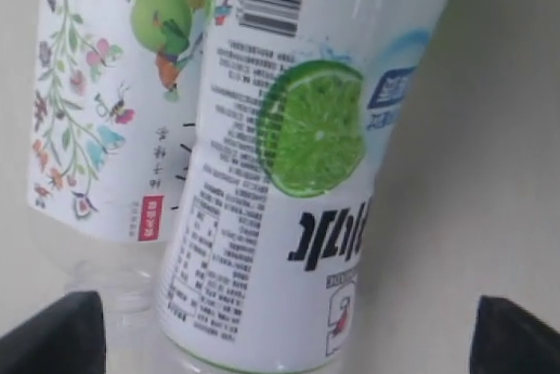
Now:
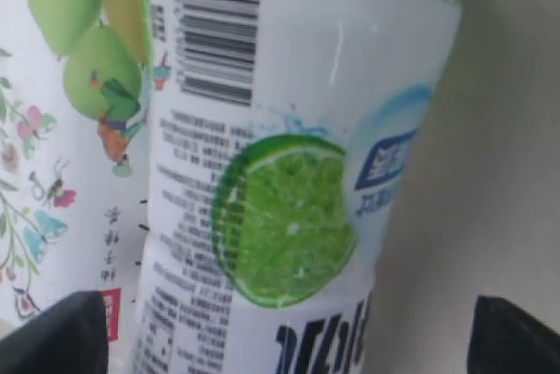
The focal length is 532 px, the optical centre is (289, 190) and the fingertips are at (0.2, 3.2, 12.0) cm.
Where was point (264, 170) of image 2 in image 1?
[301, 88]
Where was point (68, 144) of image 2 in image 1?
[131, 71]
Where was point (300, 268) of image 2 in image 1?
[322, 168]
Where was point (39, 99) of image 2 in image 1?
[108, 33]
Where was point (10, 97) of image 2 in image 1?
[81, 30]
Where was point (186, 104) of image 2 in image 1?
[243, 35]
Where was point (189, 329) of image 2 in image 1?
[232, 213]
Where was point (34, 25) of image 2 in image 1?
out of view
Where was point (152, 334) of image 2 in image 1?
[199, 220]
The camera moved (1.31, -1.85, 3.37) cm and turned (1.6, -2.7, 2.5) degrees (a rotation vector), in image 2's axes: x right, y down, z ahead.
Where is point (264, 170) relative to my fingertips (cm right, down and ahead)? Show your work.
In image 1: (301, 88)
Lens distortion: small
Corrected for the turn = (301, 88) rotated by (-1.6, 2.7, -2.5) degrees = (322, 102)
Parallax in y = 102 - 170 = -68 px
Pixels from centre = 102 - 190 = -88 px
Depth = (focal length · move down - pixels from centre · move ahead) / parallax = (532 · (-1.85) - (-88) · 3.37) / (-68) = (-984.2 - (-296.56)) / (-68) = -687.64 / (-68) = 10.1 cm
Right of the camera = (x - centre x) · depth / focal length = (264 - 289) · 10.1 / 532 = -0.5 cm
Down from the camera = (y - centre y) · depth / focal length = (170 - 190) · 10.1 / 532 = -0.4 cm
From the fingertips = (right, down, depth) - fingertips = (-0.5, -0.4, 10.1) - (0.2, 3.2, 12.0) = (-0.7, -3.6, -1.9) cm
Between the fingers? no
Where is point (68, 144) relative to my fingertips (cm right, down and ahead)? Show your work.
In image 1: (131, 71)
Lens distortion: small
Corrected for the turn = (131, 71) rotated by (-1.6, 2.7, -2.5) degrees = (154, 94)
Parallax in x = 154 - 68 = 86 px
Pixels from centre = 154 - 289 = -135 px
Depth = (focal length · move right - pixels from centre · move ahead) / parallax = (532 · 1.31 - (-135) · 3.37) / 86 = (696.92 - (-454.95)) / 86 = 1151.87 / 86 = 13.4 cm
Right of the camera = (x - centre x) · depth / focal length = (68 - 289) · 13.4 / 532 = -5.6 cm
Down from the camera = (y - centre y) · depth / focal length = (144 - 190) · 13.4 / 532 = -1.2 cm
From the fingertips = (right, down, depth) - fingertips = (-5.6, -1.2, 13.4) - (0.2, 3.2, 12.0) = (-5.8, -4.4, 1.4) cm
Between the fingers? no
